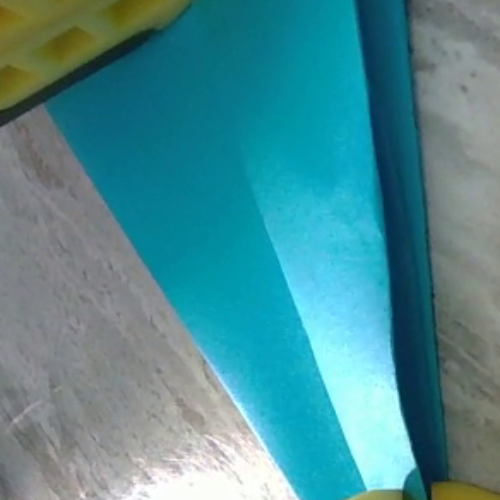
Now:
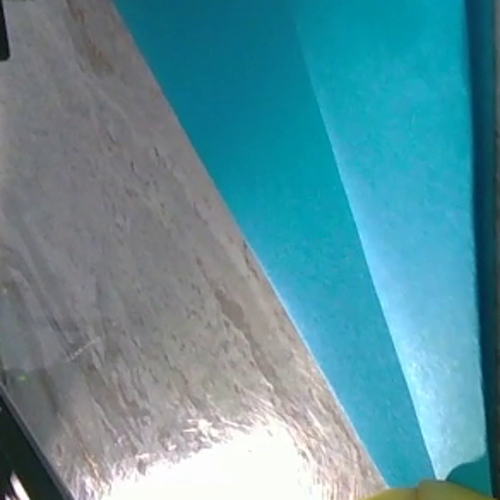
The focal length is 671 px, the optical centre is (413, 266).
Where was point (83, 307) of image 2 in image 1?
[35, 399]
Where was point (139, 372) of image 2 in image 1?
[99, 466]
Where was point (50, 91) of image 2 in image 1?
out of view
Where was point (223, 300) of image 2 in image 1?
[184, 407]
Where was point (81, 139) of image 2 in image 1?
[29, 242]
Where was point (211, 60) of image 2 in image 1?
[164, 195]
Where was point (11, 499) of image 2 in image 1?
out of view
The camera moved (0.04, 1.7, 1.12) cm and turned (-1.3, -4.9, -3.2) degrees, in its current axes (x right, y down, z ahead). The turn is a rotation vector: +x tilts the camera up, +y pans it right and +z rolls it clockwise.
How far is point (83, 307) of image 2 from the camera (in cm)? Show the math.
Match in image 1: (35, 399)
Lens distortion: small
With the camera's turn undone = (35, 399) rotated by (1.3, 4.9, 3.2) degrees = (103, 359)
Parallax in y = 359 - 307 = 52 px
Pixels from centre = 359 - 266 = 93 px
Depth = (focal length * move down - pixels from centre * move ahead) / parallax = (671 * 1.7 - 93 * 1.12) / 52 = (1140.7 - 104.16) / 52 = 1036.54 / 52 = 19.9 cm
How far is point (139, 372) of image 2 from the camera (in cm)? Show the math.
Match in image 1: (99, 466)
Lens distortion: small
With the camera's turn undone = (99, 466) rotated by (1.3, 4.9, 3.2) degrees = (158, 427)
Parallax in y = 427 - 372 = 55 px
Pixels from centre = 427 - 266 = 161 px
Depth = (focal length * move down - pixels from centre * move ahead) / parallax = (671 * 1.7 - 161 * 1.12) / 55 = (1140.7 - 180.32) / 55 = 960.38 / 55 = 17.5 cm
